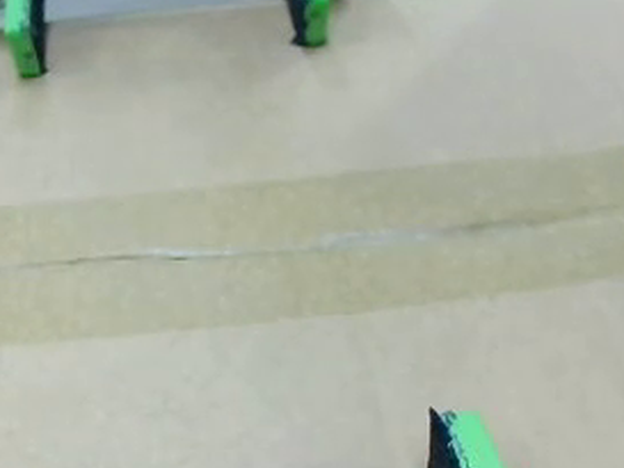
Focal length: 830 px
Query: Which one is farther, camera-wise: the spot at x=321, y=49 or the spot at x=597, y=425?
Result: The spot at x=321, y=49.
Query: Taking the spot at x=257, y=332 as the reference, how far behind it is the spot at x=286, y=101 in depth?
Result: About 6.0 cm.
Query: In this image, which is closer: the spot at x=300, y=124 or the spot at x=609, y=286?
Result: The spot at x=609, y=286.
